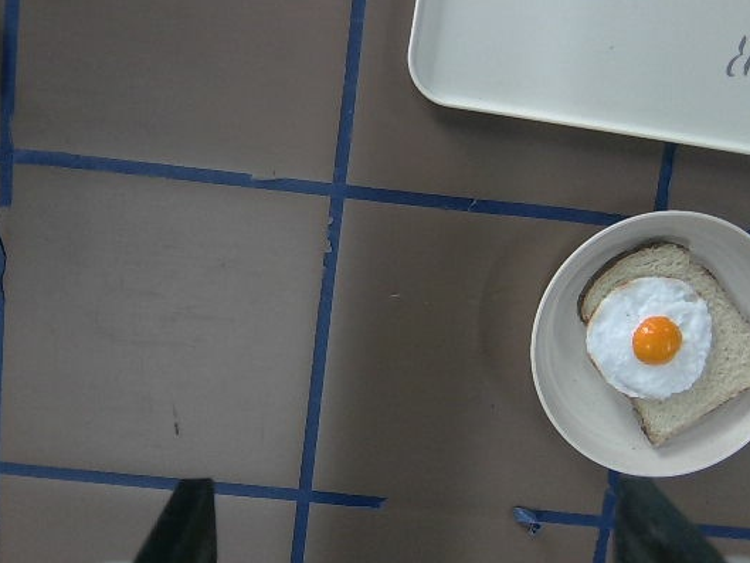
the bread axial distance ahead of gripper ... 322 millimeters
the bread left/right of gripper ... right
